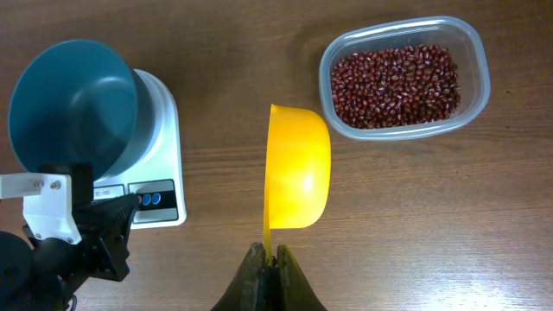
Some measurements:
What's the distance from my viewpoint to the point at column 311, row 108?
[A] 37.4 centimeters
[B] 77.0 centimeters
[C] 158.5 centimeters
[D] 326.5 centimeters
[A] 37.4 centimeters
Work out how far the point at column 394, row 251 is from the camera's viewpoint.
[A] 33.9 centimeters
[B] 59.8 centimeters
[A] 33.9 centimeters
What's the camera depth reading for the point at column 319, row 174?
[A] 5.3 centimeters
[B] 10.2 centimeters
[B] 10.2 centimeters
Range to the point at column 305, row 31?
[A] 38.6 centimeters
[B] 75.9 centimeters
[A] 38.6 centimeters
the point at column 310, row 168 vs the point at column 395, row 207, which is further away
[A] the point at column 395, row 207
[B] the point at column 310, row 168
[A] the point at column 395, row 207
